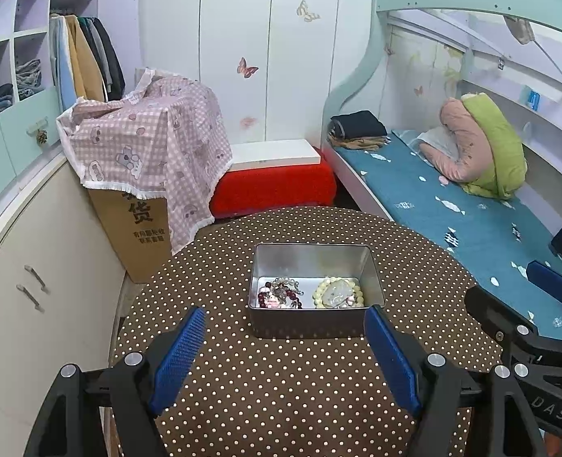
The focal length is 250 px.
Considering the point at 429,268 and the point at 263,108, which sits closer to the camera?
the point at 429,268

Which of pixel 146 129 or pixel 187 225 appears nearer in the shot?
pixel 146 129

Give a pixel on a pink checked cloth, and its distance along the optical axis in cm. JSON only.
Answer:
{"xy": [151, 153], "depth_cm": 75.5}

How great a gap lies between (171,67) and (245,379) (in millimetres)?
1581

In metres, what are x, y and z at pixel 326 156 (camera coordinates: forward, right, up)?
(1.659, 0.306, 0.496)

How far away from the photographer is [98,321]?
82.9cm

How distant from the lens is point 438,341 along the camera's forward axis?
26.8cm

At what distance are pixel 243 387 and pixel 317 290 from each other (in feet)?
0.53

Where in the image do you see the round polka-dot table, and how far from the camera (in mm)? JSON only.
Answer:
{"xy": [286, 398], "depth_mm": 227}

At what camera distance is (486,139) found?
1.01 m

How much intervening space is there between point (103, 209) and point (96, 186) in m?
0.16

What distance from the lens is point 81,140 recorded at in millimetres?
673

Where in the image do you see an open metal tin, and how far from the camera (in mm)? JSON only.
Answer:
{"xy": [314, 255], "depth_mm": 325}

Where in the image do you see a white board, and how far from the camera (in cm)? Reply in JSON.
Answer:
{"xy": [273, 154], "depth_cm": 146.9}

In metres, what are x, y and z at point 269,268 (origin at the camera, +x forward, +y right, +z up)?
(0.341, -0.016, -0.054)

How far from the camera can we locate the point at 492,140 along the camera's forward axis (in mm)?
990

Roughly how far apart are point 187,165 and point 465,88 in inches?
82.50

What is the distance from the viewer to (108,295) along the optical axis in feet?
3.12

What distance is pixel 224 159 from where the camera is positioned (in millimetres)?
1336

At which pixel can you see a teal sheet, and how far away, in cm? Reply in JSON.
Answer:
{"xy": [469, 223], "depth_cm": 94.6}

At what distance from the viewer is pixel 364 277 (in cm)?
31.6

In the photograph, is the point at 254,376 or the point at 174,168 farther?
the point at 174,168

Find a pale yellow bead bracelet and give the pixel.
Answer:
[339, 292]
